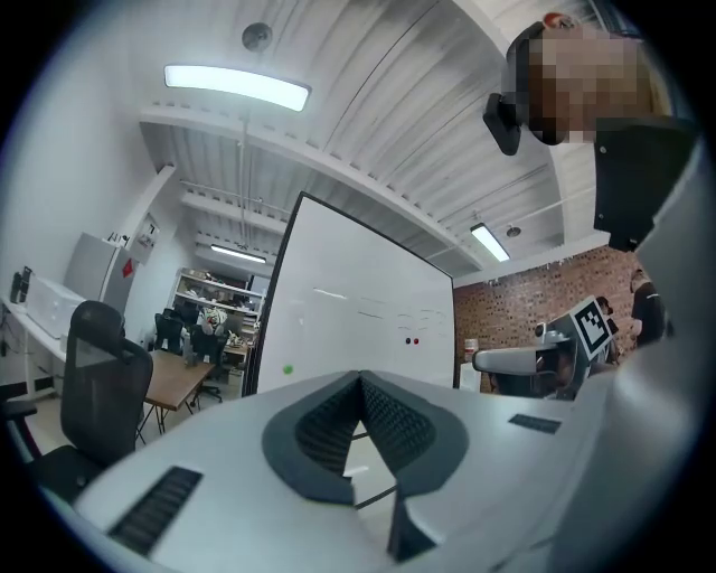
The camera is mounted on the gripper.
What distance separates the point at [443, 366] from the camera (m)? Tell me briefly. In camera coordinates, the point at [443, 366] has a depth of 1.00 m.
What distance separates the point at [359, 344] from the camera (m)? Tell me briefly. In camera coordinates, the point at [359, 344] has a depth of 0.65 m.
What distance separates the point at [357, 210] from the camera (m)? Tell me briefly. In camera coordinates, the point at [357, 210] has a depth of 2.54 m.
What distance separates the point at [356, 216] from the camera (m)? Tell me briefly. In camera coordinates, the point at [356, 216] has a depth of 2.67 m.
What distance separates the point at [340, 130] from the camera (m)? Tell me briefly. In camera coordinates, the point at [340, 130] has a depth of 1.35 m.
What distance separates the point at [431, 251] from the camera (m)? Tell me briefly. In camera coordinates, the point at [431, 251] has a depth of 3.46 m.
